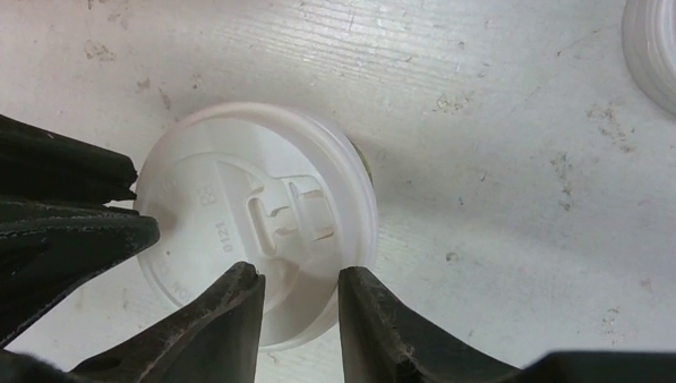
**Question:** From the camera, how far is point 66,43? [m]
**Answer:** 0.290 meters

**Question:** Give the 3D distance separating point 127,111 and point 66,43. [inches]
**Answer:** 2.2 inches

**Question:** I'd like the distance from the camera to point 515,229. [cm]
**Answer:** 26.2 centimeters

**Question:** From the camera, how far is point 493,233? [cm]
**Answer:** 26.5 centimeters

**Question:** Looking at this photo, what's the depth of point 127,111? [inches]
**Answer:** 11.4 inches

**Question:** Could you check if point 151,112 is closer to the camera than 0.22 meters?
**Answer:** No

